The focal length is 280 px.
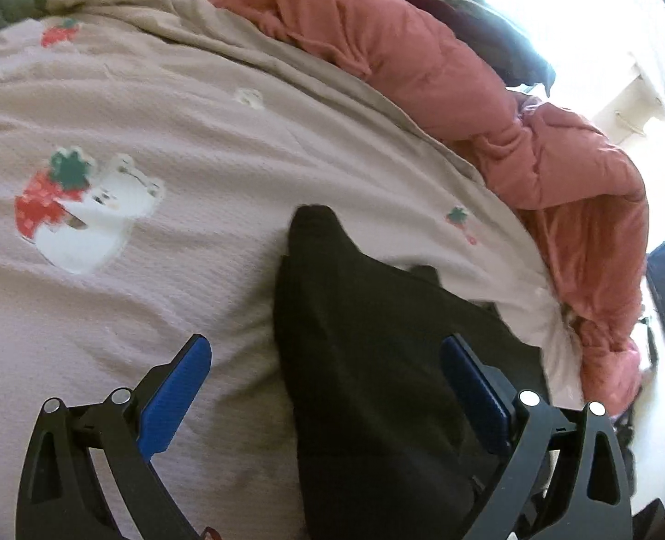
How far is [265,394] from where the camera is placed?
135mm

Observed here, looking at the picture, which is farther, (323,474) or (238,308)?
(238,308)

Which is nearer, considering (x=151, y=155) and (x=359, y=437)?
(x=359, y=437)

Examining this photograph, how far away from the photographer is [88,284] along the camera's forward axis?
0.100 meters

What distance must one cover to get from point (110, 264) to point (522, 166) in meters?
0.557

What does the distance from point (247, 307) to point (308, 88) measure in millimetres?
285

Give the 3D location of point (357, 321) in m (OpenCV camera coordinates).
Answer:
(0.014, 0.029, 0.160)

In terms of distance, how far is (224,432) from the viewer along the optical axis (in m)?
0.113

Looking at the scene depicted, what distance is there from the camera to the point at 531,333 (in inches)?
15.09

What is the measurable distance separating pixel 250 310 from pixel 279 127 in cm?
18.0

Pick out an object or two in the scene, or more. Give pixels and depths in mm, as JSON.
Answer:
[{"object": "crumpled salmon-pink quilt", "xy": [486, 104], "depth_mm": 347}, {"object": "pale pink blanket", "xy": [162, 119], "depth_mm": 160}, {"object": "black folded garment", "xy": [370, 359], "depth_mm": 152}]

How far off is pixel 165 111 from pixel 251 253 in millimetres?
134

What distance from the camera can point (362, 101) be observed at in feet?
1.080

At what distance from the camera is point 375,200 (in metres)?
0.257

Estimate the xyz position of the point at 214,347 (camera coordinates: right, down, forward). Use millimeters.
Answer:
(-58, 39, 129)

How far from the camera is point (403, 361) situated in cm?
16.3

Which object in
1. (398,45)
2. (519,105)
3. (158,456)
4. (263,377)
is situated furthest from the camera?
(519,105)

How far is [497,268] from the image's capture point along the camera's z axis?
38.0 centimetres
